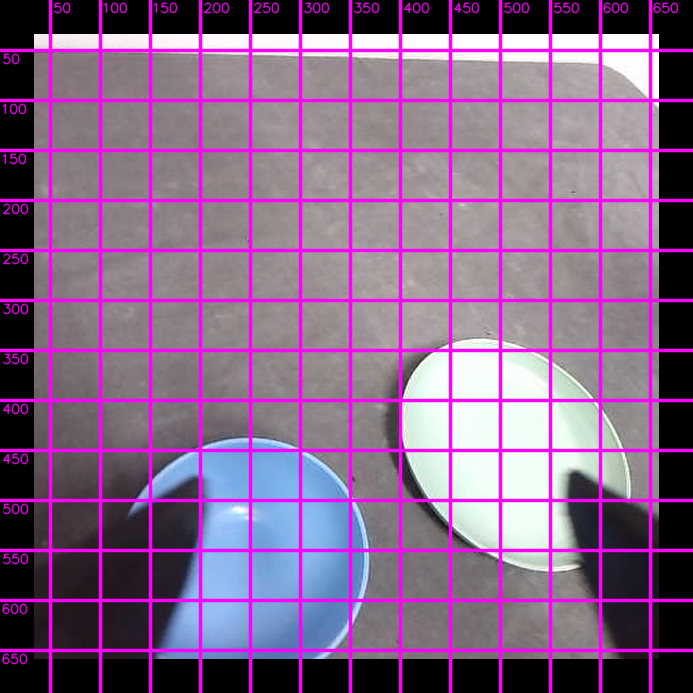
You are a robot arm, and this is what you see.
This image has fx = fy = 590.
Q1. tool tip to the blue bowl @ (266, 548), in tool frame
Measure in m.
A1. Left: 0.078 m, down: 0.182 m and forward: 0.205 m

